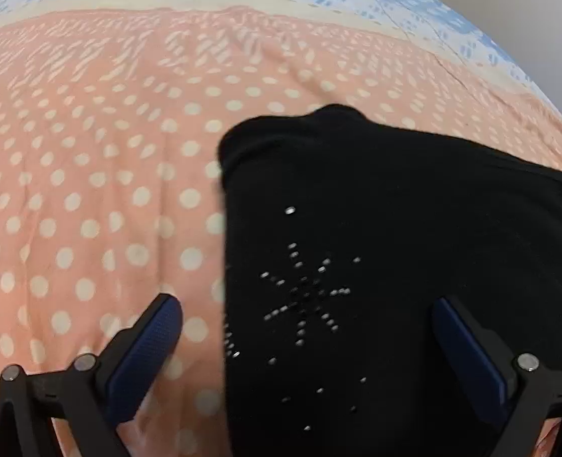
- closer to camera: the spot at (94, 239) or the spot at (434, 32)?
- the spot at (94, 239)
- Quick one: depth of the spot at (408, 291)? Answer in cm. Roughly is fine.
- approximately 10 cm
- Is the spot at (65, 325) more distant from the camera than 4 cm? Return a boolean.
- true
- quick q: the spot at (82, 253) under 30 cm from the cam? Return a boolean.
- true
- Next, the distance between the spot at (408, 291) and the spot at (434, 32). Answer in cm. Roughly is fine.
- approximately 53 cm
